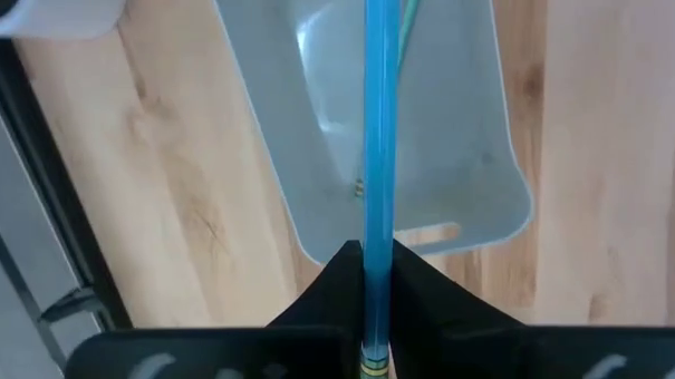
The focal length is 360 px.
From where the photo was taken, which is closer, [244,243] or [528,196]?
[528,196]

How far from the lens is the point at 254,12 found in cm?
21.4

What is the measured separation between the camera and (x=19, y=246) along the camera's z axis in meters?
0.349

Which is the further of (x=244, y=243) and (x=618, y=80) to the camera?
(x=244, y=243)

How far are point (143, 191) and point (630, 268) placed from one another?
1.356 feet

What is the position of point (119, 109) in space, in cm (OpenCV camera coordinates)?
(-18.1, -6.7, 29.9)

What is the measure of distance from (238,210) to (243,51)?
15.3 cm

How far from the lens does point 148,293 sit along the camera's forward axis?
0.363 meters

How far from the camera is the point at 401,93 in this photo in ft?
0.860

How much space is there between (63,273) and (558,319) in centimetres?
46.2

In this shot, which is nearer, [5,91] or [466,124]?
[466,124]

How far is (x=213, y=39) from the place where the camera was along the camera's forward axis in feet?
0.883

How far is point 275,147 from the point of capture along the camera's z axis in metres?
0.216

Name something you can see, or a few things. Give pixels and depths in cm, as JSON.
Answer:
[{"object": "teal pencil", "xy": [378, 156], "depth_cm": 7.9}]

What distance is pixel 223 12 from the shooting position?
0.184 metres

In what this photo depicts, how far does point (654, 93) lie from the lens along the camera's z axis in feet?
0.786

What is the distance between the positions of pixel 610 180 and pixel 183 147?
33.3 centimetres

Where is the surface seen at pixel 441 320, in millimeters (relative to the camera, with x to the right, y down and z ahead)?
(17, 22, 60)
